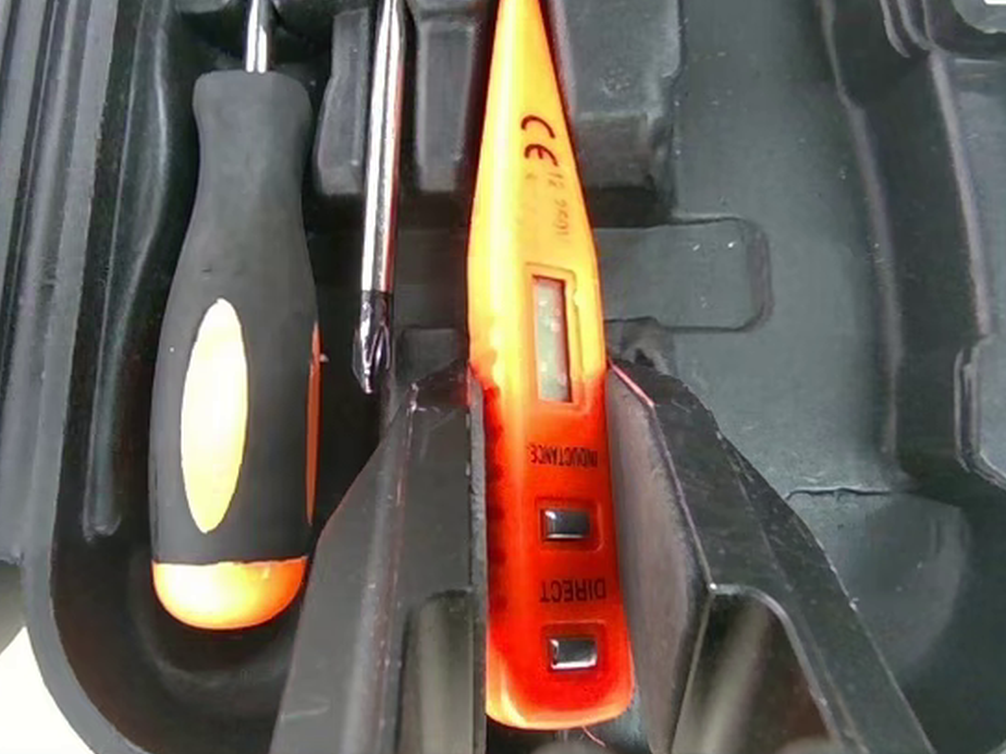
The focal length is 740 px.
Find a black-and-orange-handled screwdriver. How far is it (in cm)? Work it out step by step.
Position in the image: (233, 440)
Opposite edges: (180, 262), (311, 269)
Size in the image = √((311 − 180)² + (269 − 262)²) = 131 px
True size ≈ 1.9 cm
Distance from the camera = focal length × true size / size in the image = 740 × 1.9 / 131 = 10.7 cm
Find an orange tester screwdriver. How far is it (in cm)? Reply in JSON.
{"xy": [550, 401], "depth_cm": 9.1}
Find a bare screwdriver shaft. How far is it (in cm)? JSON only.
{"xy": [376, 180], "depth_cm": 11.4}
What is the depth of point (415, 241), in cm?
12.3
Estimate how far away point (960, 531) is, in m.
0.11
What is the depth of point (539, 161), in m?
0.10
